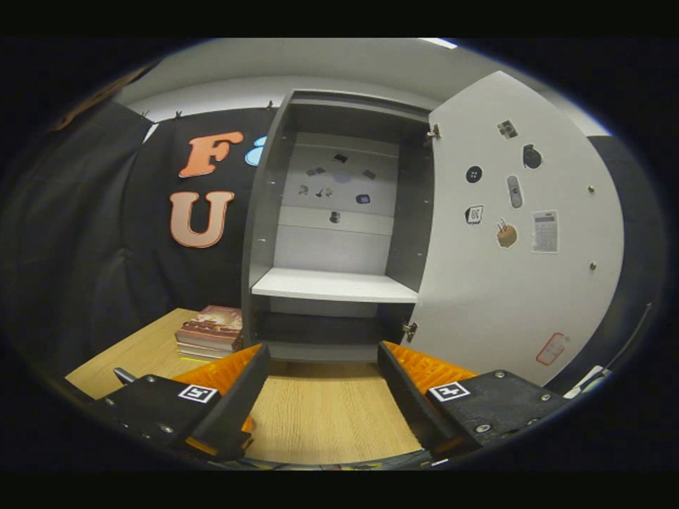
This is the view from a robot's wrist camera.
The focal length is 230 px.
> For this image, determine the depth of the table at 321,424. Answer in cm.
about 36.4 cm
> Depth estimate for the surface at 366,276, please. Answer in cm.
about 74.6 cm
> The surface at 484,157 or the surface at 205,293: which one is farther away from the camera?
the surface at 205,293
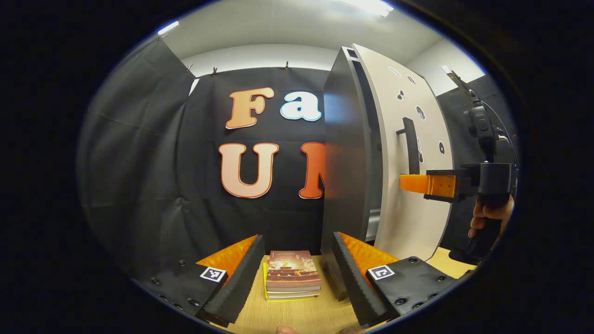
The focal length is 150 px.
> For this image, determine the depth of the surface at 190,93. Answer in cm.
about 70.7 cm
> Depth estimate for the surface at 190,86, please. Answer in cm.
about 70.0 cm
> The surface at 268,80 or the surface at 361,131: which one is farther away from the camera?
the surface at 268,80
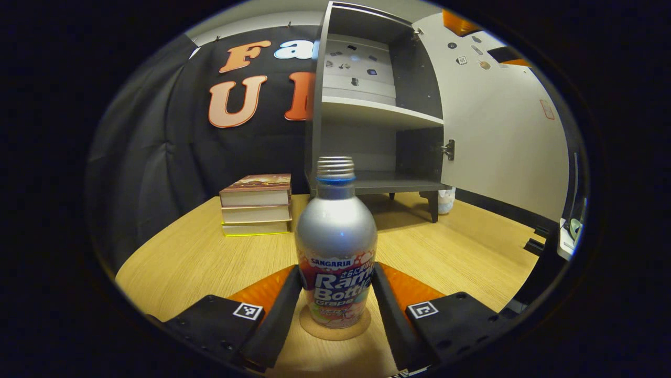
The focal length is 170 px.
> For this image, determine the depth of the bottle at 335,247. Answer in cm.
about 9.5 cm
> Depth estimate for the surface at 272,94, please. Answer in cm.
about 61.3 cm
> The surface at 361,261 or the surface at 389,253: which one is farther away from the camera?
the surface at 389,253
